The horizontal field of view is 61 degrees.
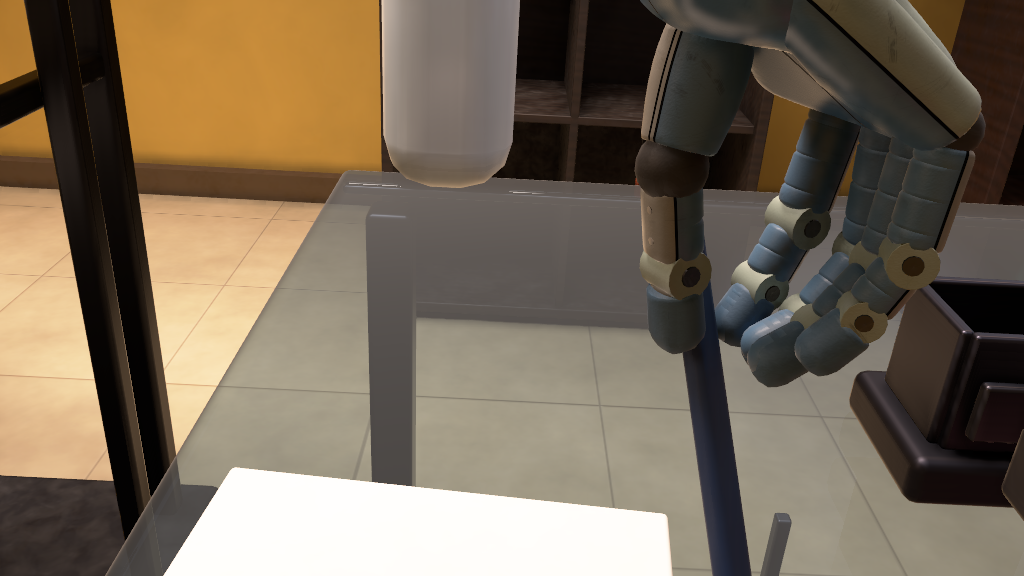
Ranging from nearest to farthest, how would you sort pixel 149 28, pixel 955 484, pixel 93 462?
pixel 955 484 → pixel 93 462 → pixel 149 28

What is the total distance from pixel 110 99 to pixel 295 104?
1.703 m

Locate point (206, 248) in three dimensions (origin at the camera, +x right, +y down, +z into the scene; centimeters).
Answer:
(-88.2, -11.4, 250.9)

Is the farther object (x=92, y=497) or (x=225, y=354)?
(x=225, y=354)

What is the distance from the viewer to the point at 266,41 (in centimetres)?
272.0

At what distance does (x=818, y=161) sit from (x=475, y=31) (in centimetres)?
59.1

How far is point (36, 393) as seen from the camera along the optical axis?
181.2 centimetres

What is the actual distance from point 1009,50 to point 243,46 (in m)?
2.113

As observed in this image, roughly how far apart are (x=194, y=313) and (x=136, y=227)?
3.161 feet

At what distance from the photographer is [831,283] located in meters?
0.239

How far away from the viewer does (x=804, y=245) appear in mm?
247

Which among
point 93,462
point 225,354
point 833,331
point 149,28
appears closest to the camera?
point 833,331

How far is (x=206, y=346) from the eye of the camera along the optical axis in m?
2.017

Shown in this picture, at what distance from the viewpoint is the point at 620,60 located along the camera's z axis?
7.423 ft

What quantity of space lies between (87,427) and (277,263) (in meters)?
0.824

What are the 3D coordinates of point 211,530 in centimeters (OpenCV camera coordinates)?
(-14.4, 11.6, 41.5)

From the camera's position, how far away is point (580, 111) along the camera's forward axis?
201.2 cm

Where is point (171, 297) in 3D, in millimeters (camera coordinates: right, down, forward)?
(-872, 24, 2227)

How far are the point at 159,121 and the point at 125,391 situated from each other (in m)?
1.931

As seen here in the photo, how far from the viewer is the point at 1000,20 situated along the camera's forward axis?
1.943 meters

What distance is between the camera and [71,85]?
3.170ft

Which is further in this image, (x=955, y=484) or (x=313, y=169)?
(x=313, y=169)

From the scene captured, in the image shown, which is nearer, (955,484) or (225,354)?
(955,484)
